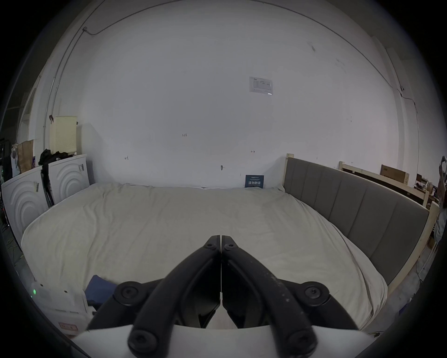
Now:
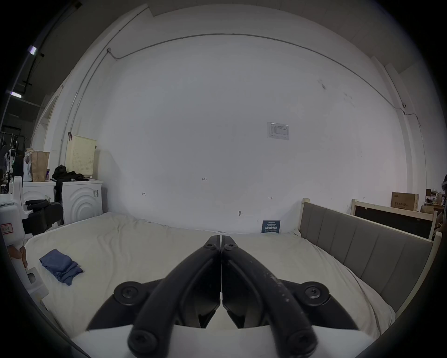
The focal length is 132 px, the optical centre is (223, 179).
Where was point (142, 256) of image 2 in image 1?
[124, 214]
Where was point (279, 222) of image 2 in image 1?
[262, 176]
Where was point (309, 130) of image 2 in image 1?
[294, 87]
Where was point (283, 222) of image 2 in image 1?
[266, 176]
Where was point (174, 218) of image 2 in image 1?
[157, 178]
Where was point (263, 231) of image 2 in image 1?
[247, 185]
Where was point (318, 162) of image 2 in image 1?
[303, 119]
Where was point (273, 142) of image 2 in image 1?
[255, 96]
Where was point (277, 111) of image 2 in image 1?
[261, 66]
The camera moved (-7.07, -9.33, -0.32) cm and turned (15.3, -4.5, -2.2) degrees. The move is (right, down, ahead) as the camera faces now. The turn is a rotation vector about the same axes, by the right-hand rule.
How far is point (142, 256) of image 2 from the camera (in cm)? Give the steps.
Same point in image 1: (124, 214)
Lens distortion: too large to triangulate
Depth ≈ 56.3 cm
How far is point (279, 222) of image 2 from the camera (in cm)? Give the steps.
Same point in image 1: (262, 176)
Lens distortion: too large to triangulate
Depth ≈ 114.3 cm
